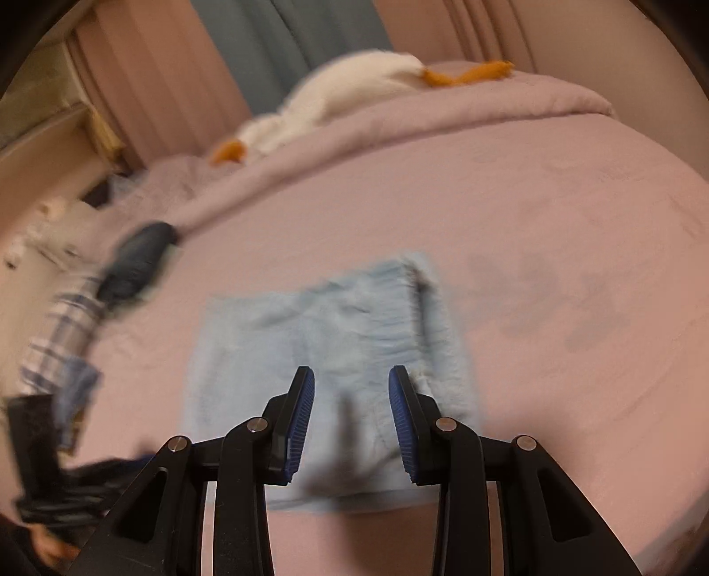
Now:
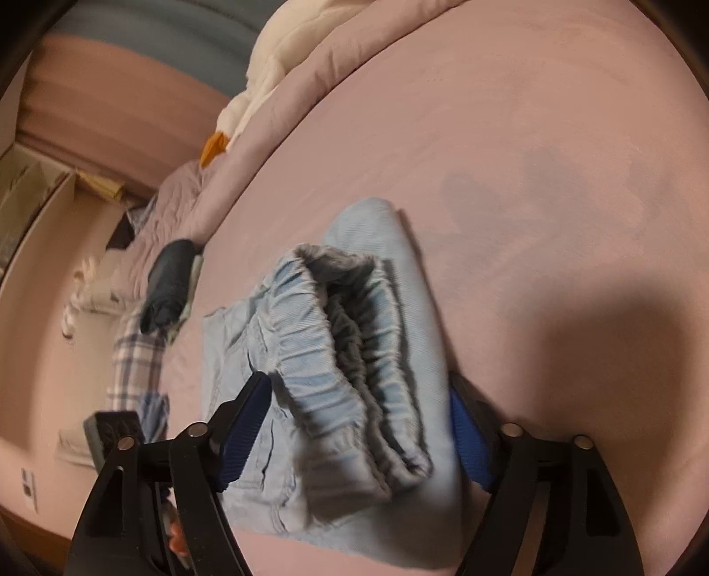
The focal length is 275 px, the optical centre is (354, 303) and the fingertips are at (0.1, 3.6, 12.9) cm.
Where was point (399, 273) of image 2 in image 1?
[445, 306]
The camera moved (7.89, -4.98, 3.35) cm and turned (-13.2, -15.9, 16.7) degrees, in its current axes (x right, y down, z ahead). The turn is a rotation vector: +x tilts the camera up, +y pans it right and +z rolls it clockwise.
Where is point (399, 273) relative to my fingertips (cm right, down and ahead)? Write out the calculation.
Same point in image 1: (445, 306)
Lens distortion: small
With the camera's turn undone = (445, 306) rotated by (13.2, 15.9, -16.7) degrees = (532, 193)
Shift in x = 532 - 399 = 133 px
Pixels from centre = 532 - 354 = 178 px
Depth = (focal length * move right - pixels from centre * move ahead) / shift = (275 * 7.89 - 178 * 3.35) / 133 = (2169.75 - 596.3) / 133 = 1573.45 / 133 = 11.8 cm
Right of the camera = (x - centre x) * depth / focal length = (399 - 354) * 11.8 / 275 = 1.9 cm
Down from the camera = (y - centre y) * depth / focal length = (273 - 303) * 11.8 / 275 = -1.3 cm
From the fingertips = (right, down, depth) - fingertips = (1.9, -1.3, 11.8) - (0.1, 3.6, 12.9) = (1.8, -4.9, -1.1) cm
Between the fingers? no
